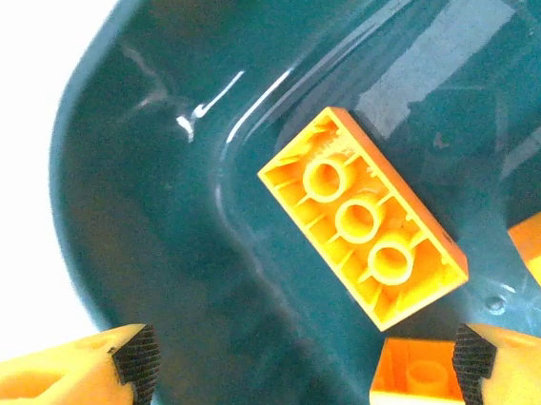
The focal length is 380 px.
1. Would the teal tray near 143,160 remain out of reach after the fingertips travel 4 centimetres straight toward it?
yes
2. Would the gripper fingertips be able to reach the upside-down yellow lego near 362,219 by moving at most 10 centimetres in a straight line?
yes
